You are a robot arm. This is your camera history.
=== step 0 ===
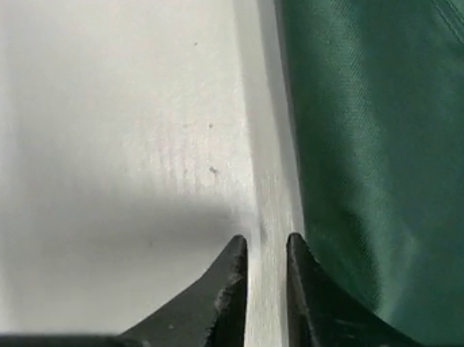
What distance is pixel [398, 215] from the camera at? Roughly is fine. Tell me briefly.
It's about 17 cm away.
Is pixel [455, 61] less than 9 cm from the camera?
No
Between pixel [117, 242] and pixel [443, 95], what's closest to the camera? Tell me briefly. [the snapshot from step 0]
Closer: pixel [117, 242]
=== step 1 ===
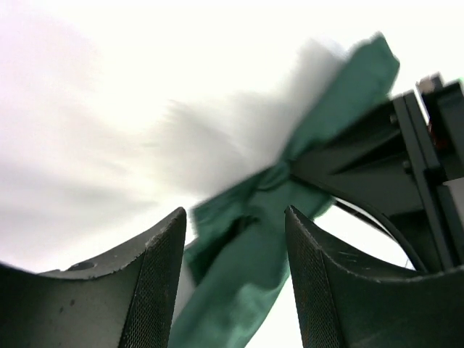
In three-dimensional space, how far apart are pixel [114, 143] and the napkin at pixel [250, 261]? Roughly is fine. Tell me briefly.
It's about 10 cm.
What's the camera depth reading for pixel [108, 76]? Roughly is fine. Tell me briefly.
Its depth is about 14 cm.
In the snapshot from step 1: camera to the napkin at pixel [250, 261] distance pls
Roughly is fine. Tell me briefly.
Around 17 cm.
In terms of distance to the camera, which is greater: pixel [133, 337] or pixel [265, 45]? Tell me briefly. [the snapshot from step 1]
Pixel [265, 45], it's more distant.
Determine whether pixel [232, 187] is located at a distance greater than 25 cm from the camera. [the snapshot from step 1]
No
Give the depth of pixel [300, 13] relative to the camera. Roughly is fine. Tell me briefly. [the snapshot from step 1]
About 19 cm.
